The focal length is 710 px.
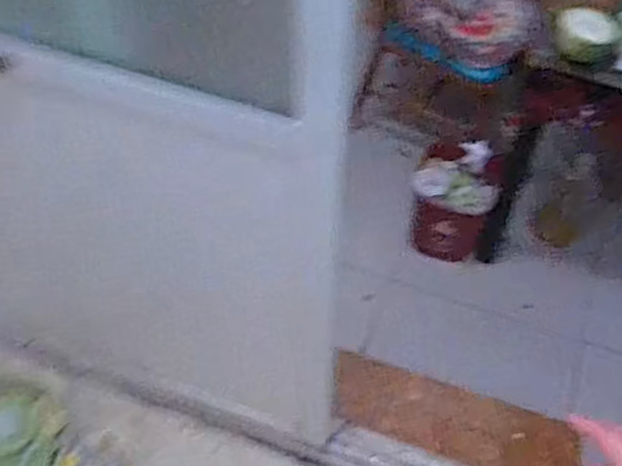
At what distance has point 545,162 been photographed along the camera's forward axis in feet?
5.745

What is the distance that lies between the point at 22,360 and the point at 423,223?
98.1cm

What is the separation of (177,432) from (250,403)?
0.144 metres

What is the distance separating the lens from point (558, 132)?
1.699 metres

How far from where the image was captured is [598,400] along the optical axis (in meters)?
1.837

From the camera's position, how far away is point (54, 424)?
1.303 m

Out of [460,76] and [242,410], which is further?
[460,76]

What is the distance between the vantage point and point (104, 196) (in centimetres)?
144.2

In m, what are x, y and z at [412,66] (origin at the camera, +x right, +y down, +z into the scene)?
(0.268, -0.439, 1.874)

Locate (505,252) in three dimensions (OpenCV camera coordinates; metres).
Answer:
(0.515, 0.051, 1.867)

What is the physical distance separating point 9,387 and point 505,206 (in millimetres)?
1216

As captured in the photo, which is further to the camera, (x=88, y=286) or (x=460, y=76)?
(x=460, y=76)

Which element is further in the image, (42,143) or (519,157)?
(519,157)

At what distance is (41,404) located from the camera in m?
1.322

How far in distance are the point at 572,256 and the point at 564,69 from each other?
531mm

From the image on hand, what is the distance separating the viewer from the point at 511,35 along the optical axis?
181.5cm

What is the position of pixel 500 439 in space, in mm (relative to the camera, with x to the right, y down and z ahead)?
(391, 429, 1462)

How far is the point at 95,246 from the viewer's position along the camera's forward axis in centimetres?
145.8

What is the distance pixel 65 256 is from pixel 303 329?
506 mm

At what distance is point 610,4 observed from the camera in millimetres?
1390

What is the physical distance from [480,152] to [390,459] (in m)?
0.849
